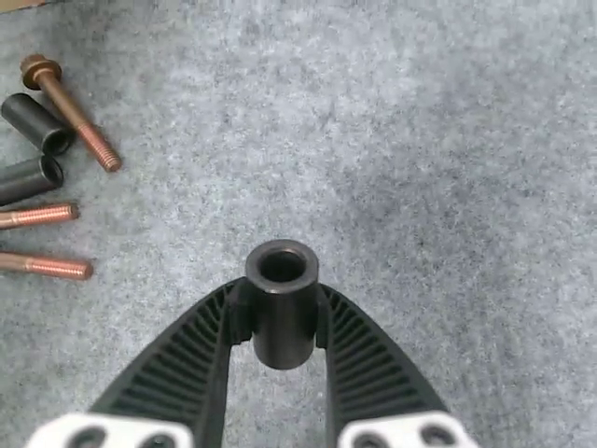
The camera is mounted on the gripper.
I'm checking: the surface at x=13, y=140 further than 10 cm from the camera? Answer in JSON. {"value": true}
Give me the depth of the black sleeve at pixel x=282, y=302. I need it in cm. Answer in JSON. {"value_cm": 11.1}
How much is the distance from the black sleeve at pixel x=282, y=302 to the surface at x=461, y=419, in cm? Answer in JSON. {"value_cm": 13.4}
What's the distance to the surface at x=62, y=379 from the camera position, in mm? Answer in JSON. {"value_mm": 210}
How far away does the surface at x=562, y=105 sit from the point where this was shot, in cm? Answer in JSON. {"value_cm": 21.4}
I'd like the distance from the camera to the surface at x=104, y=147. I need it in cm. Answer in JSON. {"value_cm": 22.0}
